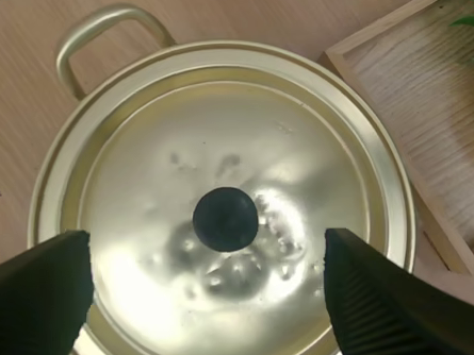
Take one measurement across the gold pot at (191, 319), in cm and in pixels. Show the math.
True size ≈ 17.2 cm
Edge pixels: (37, 187), (414, 251)
Size in the image = √((414 − 37)² + (251 − 187)²) = 382 px
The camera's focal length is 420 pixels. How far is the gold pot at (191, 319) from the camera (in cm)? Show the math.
Distance from the camera = focal length × true size / size in the image = 420 × 17.2 / 382 = 18.9 cm
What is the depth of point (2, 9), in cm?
26.9
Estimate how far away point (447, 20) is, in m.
0.284
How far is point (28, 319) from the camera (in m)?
0.084
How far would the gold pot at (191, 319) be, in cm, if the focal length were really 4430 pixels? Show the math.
Distance from the camera = focal length × true size / size in the image = 4430 × 17.2 / 382 = 199.5 cm
